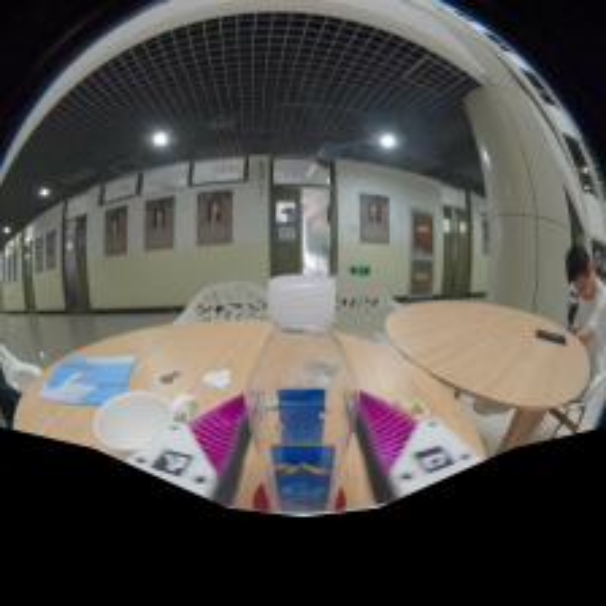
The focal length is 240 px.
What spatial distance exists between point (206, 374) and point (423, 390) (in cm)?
40.2

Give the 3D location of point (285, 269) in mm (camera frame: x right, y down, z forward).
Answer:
(-300, -550, 3919)

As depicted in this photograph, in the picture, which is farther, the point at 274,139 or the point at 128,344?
the point at 274,139

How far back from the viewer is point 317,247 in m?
4.040

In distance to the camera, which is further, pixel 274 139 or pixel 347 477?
pixel 274 139

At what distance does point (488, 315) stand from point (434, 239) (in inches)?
164.67

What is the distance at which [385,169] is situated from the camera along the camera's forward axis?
3.718m

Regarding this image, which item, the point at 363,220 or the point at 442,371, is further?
the point at 363,220

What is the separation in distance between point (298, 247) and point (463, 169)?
3458mm

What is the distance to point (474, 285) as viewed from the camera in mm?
4583

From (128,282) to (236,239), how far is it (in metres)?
2.178

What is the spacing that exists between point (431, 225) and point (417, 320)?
4376mm

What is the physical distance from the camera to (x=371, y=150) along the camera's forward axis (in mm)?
2984

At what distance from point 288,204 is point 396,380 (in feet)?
12.247

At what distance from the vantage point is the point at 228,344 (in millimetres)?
569

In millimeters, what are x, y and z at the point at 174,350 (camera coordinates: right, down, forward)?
(-320, 120, 518)

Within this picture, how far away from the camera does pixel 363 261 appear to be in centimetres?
409.1

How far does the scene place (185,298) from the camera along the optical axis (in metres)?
3.646

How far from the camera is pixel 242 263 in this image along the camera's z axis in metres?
3.712

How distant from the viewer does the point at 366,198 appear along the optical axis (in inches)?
150.27

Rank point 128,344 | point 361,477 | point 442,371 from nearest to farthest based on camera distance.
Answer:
point 361,477, point 442,371, point 128,344

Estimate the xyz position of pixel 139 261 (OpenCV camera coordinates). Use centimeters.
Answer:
(-284.4, -71.2, 333.1)

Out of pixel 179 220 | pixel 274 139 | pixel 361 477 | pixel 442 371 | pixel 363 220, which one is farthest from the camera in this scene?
pixel 363 220
